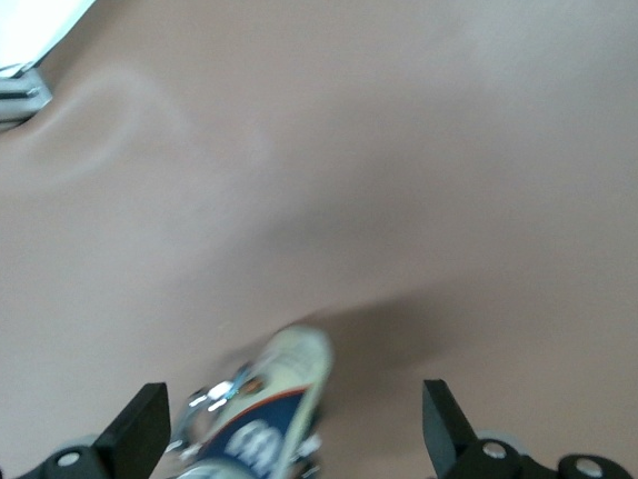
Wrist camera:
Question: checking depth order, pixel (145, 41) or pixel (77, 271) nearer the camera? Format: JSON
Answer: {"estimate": "pixel (145, 41)"}

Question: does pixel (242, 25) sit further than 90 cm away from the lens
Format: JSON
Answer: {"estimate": false}

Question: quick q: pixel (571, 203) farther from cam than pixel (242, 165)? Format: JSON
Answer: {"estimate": false}

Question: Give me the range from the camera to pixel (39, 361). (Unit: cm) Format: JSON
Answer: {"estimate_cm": 66.4}

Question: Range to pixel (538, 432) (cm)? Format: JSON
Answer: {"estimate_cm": 47.6}

